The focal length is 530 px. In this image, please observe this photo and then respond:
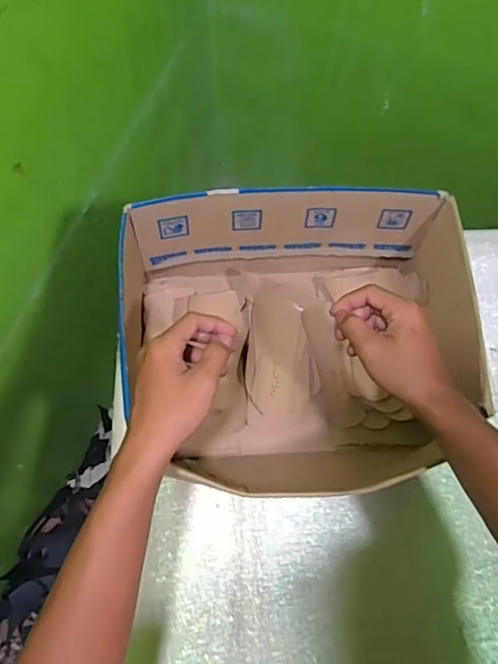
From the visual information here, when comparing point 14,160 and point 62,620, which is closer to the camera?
point 62,620

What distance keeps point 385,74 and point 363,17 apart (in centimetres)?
13.3

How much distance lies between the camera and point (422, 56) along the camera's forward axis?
1072 mm

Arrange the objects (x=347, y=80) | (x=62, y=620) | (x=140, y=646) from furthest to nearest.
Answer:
1. (x=347, y=80)
2. (x=140, y=646)
3. (x=62, y=620)

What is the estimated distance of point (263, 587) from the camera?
597 mm

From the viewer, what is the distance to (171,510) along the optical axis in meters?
0.61

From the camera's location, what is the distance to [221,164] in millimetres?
1526

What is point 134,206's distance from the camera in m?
0.55

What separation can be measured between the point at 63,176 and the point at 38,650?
2.185 ft

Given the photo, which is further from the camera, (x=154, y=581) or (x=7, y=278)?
(x=7, y=278)

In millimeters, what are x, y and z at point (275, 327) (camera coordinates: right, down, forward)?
(33, -7, 664)

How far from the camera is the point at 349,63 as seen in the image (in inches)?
45.42

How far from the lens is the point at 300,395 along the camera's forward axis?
2.125 feet

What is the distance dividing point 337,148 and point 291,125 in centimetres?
13.5

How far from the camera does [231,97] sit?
1315 millimetres

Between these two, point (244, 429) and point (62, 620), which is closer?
point (62, 620)

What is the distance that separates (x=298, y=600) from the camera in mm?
591

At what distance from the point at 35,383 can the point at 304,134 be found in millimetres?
906

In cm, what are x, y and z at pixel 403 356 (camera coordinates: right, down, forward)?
(12.7, 1.9, 44.3)

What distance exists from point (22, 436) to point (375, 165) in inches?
40.83

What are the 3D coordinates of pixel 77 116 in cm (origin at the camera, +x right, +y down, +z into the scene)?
(-26.5, -33.5, 78.8)

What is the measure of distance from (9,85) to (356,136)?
90.3 centimetres

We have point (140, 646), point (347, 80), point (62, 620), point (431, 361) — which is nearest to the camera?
point (62, 620)
